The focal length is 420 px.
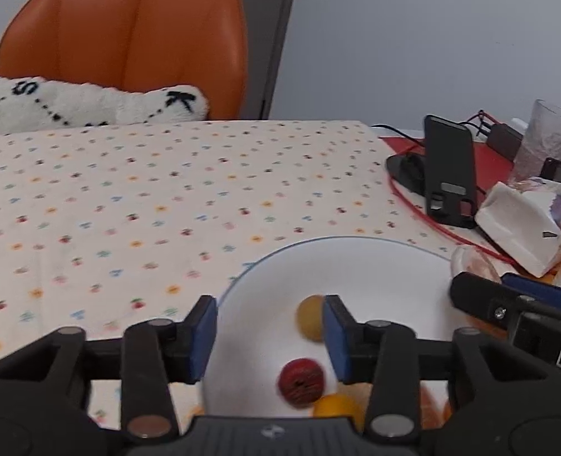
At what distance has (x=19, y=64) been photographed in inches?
23.03

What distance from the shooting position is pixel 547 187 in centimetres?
34.5

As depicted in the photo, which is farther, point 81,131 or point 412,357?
point 81,131

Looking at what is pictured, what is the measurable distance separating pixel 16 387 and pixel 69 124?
620mm

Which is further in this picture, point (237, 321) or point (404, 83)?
point (404, 83)

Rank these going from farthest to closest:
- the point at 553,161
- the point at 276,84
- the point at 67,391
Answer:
the point at 276,84
the point at 553,161
the point at 67,391

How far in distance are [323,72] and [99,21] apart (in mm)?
973

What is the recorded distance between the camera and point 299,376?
19.1 cm

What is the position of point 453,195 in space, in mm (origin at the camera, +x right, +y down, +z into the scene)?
(173, -31, 388)

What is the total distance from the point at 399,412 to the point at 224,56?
623 millimetres

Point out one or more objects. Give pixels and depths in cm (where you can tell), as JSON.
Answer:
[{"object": "dotted desk", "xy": [53, 214], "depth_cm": 28.2}, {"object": "round tan fruit", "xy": [310, 317]}, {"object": "orange chair", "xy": [126, 41], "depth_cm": 65.5}, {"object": "red fruit", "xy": [301, 382], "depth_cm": 19.1}, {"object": "white plate", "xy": [365, 269], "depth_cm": 26.2}, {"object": "white cushion", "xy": [75, 108], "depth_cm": 58.1}]

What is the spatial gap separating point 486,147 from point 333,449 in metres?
0.668

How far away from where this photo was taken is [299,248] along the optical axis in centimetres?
24.9

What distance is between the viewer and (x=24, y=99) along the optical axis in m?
0.551

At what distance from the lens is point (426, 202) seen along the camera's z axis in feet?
1.249

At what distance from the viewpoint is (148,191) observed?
0.330 m

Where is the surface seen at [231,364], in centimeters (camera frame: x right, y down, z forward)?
(-2.3, 6.4, 18.7)

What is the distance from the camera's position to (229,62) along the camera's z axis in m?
0.600
